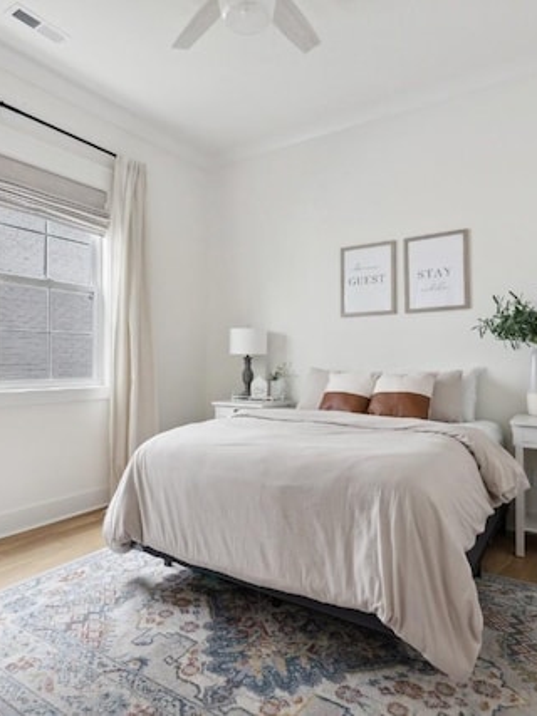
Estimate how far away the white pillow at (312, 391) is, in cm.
348.0
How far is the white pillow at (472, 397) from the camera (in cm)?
305.5
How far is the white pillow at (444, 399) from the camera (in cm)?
295.5
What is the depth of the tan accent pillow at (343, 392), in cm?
323.2
